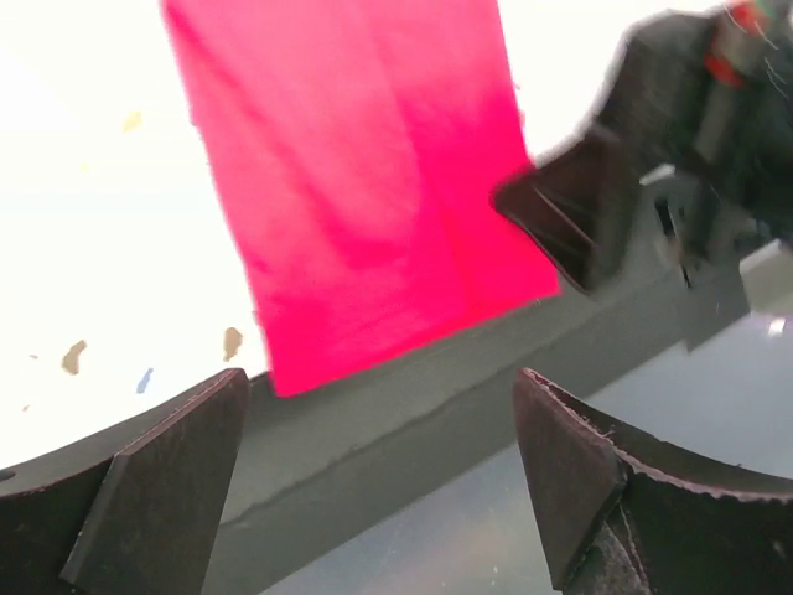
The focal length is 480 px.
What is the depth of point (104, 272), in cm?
23.6
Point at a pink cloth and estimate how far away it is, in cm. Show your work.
Location: (359, 120)
Opposite edges: (222, 199), (518, 117)
Size in the image = sqrt((518 - 222)^2 + (199 - 117)^2) = 307 px
True size ≈ 18.0 cm
Depth = focal length * true size / size in the image = 480 * 18.0 / 307 = 28.1 cm
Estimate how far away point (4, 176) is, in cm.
22.0
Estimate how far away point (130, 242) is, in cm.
23.8
